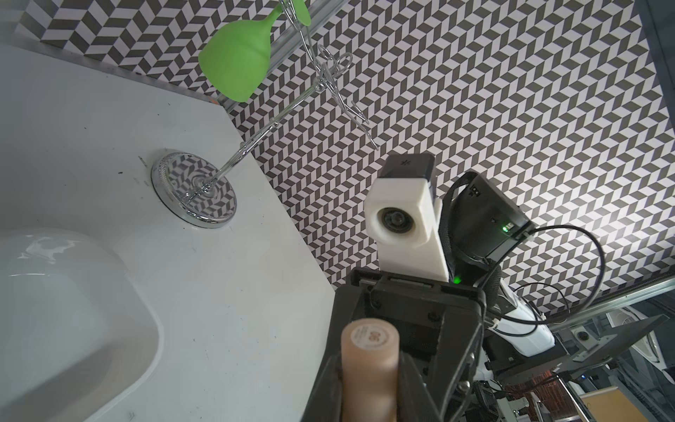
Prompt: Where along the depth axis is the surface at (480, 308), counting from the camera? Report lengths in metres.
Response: 0.147

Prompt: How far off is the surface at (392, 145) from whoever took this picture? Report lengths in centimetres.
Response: 66.5

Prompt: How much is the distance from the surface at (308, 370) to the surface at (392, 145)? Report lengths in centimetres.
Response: 57.0

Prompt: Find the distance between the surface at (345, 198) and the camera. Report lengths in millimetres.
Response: 733

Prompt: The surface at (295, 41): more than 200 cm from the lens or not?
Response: No.

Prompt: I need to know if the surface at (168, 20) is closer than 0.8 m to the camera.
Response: Yes.

